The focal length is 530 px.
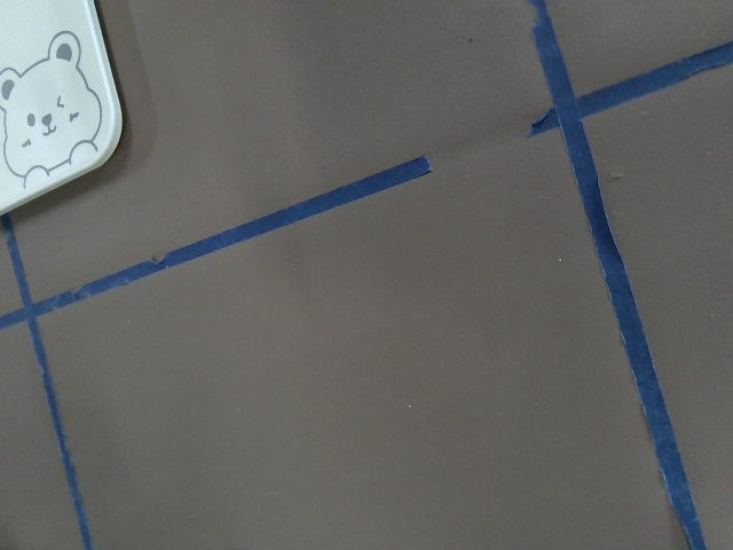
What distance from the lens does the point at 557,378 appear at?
0.867 feet

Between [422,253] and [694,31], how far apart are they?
160 millimetres

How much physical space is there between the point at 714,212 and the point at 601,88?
7.6cm

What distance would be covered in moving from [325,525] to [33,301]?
10.75 inches

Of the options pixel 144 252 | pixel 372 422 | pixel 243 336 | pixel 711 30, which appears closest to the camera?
pixel 711 30

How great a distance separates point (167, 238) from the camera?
348mm

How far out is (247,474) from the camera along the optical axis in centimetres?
33.5

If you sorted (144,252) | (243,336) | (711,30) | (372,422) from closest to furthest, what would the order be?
(711,30), (372,422), (243,336), (144,252)

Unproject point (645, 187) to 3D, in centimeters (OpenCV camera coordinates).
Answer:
(12.9, -4.0, 24.5)

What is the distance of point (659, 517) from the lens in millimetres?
250

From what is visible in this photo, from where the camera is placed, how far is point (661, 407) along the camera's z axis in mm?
248

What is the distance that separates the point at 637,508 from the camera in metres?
0.254

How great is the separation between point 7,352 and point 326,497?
28.4cm

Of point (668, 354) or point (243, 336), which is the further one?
point (243, 336)

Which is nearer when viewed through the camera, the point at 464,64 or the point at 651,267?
the point at 651,267

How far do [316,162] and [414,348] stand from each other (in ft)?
0.393

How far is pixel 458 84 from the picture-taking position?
274mm

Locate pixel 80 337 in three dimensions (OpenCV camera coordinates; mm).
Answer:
(-207, 46, 382)

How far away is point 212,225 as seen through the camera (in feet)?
1.098

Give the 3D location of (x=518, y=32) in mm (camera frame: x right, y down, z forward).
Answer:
(74, -119, 261)

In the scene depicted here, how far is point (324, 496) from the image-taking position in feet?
1.036

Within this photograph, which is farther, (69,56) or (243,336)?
(69,56)

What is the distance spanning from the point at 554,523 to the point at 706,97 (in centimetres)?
21.5
